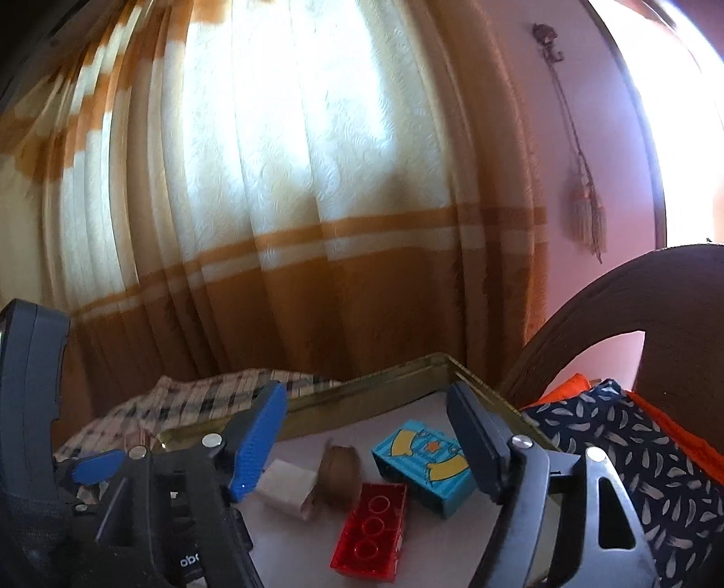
Which one's further back, pixel (170,364) or pixel (207,157)?
=> Pixel (170,364).
What's the range from the camera to pixel (459,417), in mm?
=> Around 96 mm.
How far back from the lens is pixel (334,182), in mm?
=> Around 417 mm.
Which is closer to the camera if you compare pixel (400,293) and pixel (456,85)?
=> Pixel (456,85).
Pixel (360,211) — depth, in mm?
=> Around 452 mm.
Can you measure pixel (400,293) to pixel (207,157), in mm?
=> Around 497 mm.
